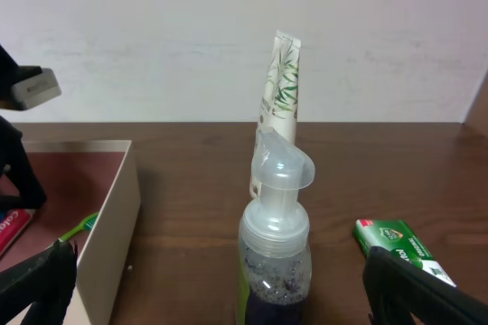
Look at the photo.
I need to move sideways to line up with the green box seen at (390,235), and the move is 176 mm right.
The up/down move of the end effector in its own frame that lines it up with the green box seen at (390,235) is 122 mm down.
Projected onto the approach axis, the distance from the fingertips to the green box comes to 170 mm.
